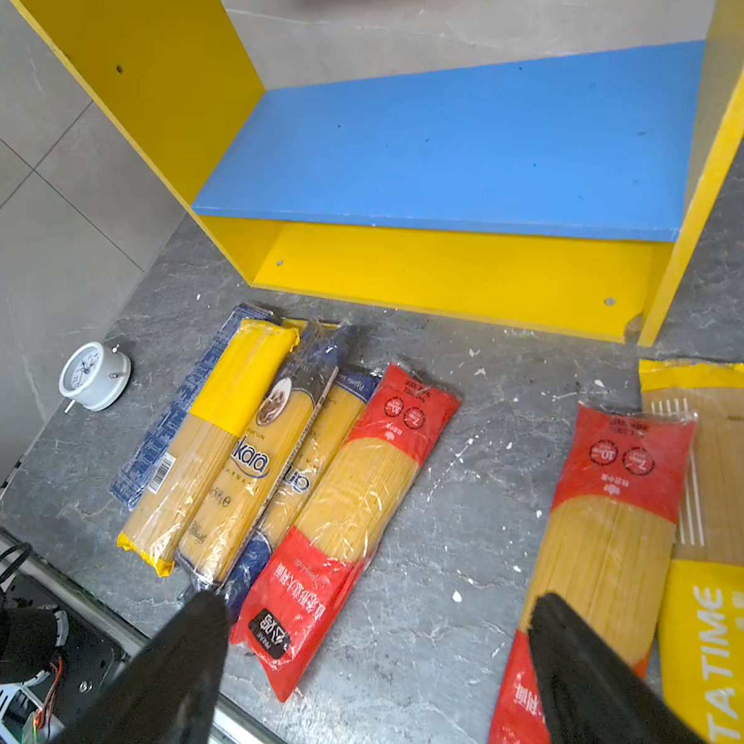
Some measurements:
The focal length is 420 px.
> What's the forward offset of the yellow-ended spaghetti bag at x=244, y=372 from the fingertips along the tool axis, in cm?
Roughly 35.6 cm.
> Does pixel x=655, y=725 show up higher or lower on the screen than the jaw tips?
Lower.
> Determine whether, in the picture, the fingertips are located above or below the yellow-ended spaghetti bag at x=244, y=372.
Below.
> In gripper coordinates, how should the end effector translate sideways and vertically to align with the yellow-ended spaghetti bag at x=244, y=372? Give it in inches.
Left 5.7 in / down 4.9 in.
